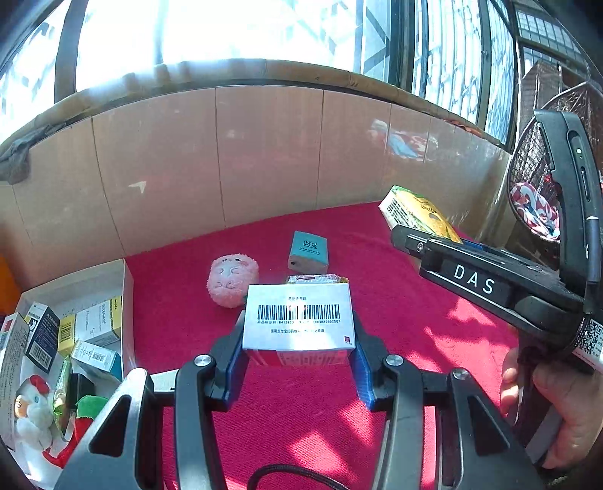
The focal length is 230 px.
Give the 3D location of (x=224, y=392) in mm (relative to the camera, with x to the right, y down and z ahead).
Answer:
(-25, 46, 66)

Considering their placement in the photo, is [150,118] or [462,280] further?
[150,118]

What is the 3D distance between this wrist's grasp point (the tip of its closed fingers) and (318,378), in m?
0.113

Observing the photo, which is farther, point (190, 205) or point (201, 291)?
point (190, 205)

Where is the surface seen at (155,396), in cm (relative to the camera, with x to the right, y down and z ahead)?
(-5.2, 5.1, 6.0)

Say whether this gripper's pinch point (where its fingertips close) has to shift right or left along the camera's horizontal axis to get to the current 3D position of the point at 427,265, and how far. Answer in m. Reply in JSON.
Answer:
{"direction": "right", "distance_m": 0.062}

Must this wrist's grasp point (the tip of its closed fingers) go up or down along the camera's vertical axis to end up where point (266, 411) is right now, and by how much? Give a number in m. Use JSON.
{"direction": "down", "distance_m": 0.105}

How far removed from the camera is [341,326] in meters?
0.093

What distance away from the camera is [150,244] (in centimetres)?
34.6

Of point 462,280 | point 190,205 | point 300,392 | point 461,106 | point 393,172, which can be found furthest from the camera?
point 461,106

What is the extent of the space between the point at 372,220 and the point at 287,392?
363 mm

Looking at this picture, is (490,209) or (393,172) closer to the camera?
(393,172)

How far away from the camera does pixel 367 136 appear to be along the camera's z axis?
1.471ft

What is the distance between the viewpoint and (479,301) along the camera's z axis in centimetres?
7.2

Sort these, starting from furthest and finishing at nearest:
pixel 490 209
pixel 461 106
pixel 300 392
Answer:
1. pixel 490 209
2. pixel 461 106
3. pixel 300 392

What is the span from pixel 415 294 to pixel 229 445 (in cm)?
28.7

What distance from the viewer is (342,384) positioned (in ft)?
0.646

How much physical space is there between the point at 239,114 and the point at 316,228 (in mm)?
239

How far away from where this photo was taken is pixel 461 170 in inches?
29.72

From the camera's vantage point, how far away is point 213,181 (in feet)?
1.152

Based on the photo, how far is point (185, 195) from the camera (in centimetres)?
33.8

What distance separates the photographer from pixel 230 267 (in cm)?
26.2

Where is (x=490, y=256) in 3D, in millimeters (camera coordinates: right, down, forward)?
(80, 0, 73)

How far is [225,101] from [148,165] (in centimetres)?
15.3

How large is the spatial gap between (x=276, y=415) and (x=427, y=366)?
0.165m

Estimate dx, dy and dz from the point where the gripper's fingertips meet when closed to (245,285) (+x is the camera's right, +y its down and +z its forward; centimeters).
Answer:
(-5.8, -0.2, 12.1)

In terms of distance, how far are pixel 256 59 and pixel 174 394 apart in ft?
1.489
